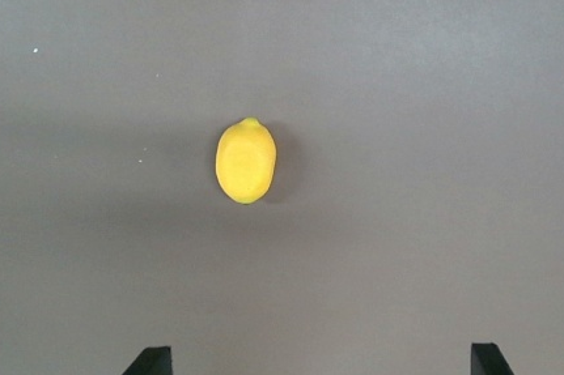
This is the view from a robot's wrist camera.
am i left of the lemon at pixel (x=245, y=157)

nope

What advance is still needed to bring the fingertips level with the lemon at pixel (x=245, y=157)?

around 361 mm

